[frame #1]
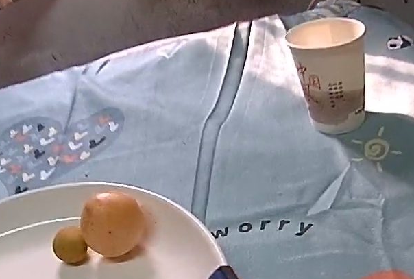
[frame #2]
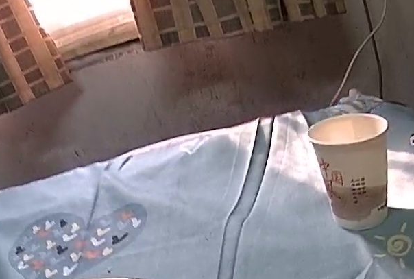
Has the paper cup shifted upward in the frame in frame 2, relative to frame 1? no
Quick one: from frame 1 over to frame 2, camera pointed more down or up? up
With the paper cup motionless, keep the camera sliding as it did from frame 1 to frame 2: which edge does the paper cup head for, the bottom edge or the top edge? the bottom edge
